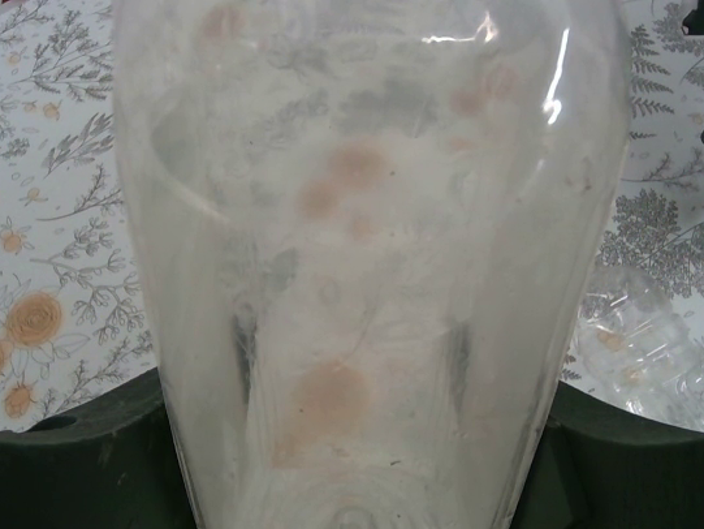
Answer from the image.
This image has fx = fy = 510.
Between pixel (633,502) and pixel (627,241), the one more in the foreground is pixel (633,502).
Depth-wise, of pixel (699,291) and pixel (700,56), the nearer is pixel (699,291).
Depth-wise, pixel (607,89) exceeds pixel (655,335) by 5.9 cm.
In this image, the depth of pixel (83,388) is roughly 34.4 cm.
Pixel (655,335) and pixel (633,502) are 37.4 cm apart.
